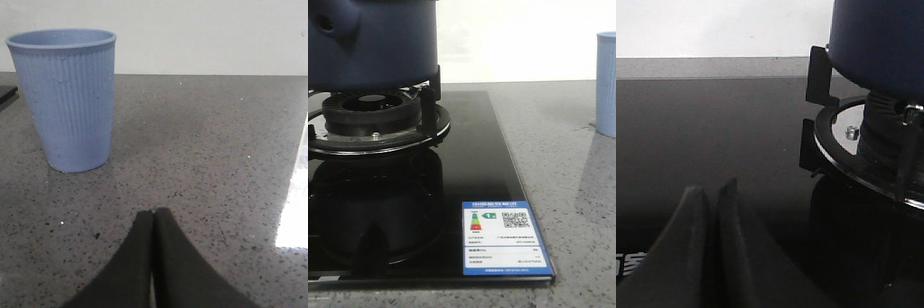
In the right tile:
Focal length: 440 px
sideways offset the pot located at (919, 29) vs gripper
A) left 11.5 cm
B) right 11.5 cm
B)
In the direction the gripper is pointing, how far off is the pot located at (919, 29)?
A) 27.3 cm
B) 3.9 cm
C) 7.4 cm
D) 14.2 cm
D)
